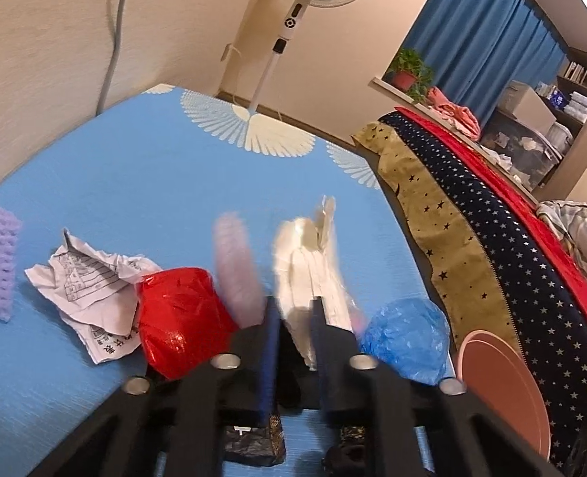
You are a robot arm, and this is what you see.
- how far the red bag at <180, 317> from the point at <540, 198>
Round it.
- 284 centimetres
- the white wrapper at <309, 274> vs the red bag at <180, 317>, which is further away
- The red bag
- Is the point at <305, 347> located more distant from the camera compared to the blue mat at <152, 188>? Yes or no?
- No
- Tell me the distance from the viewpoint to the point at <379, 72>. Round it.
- 139 centimetres
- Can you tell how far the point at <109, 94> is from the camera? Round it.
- 32 centimetres
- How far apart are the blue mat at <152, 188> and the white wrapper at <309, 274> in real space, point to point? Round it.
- 21 centimetres
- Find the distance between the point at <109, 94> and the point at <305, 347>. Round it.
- 42 centimetres
